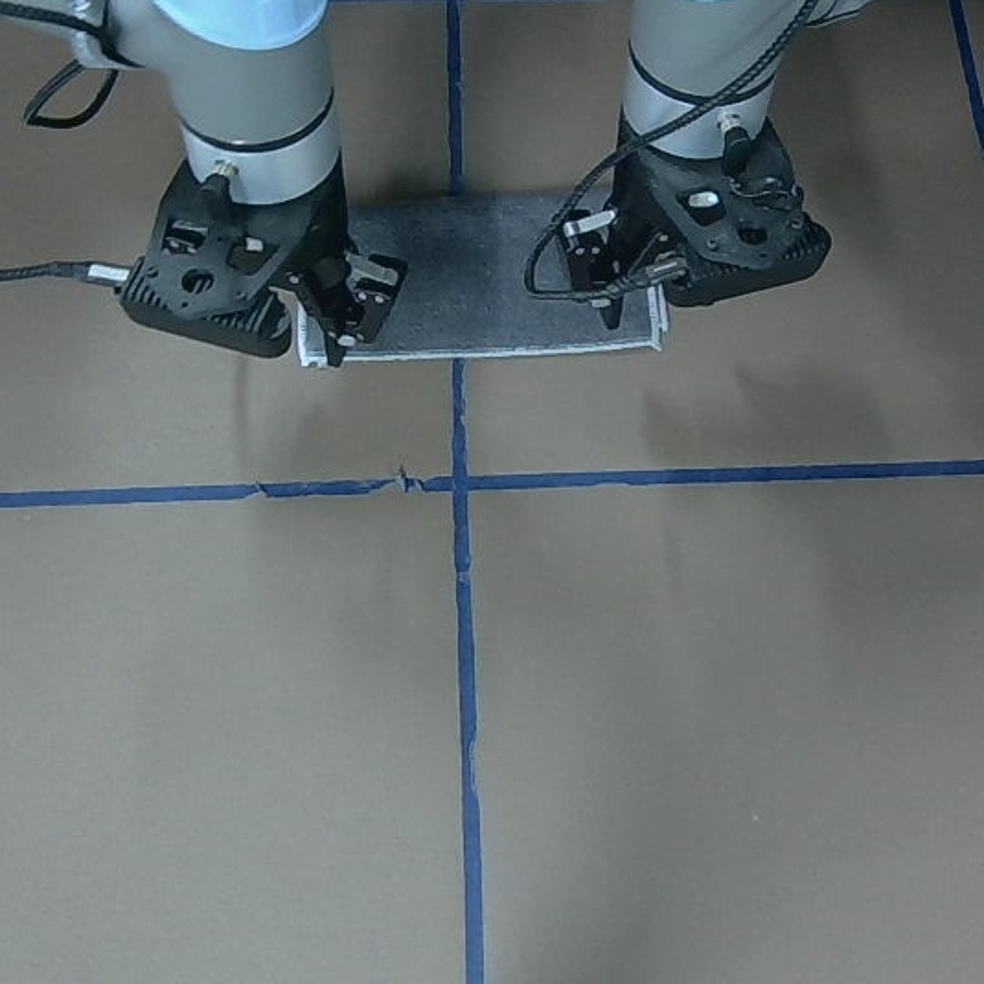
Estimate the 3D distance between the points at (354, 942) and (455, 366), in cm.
35.7
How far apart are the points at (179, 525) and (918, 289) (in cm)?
53.3
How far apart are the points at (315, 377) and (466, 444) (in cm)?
11.2
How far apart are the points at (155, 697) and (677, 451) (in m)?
0.364
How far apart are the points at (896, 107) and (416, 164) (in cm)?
36.8
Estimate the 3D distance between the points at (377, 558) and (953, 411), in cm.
40.2
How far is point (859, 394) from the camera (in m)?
0.873
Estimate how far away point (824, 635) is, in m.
0.804
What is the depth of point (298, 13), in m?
0.540
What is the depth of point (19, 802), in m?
0.748
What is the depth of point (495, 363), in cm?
87.1
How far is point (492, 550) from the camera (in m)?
0.815
